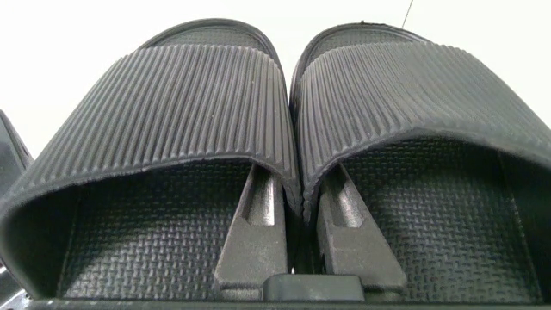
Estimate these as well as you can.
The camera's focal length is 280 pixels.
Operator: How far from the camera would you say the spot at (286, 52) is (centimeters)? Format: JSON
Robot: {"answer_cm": 43.1}
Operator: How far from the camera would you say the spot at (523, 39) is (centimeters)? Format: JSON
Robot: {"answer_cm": 35.5}
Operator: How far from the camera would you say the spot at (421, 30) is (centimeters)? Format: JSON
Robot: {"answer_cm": 39.3}
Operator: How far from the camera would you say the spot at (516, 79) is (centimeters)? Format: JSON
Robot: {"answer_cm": 34.3}
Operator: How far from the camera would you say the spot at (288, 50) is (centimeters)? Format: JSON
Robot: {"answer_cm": 42.5}
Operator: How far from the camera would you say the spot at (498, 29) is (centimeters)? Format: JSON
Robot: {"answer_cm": 36.6}
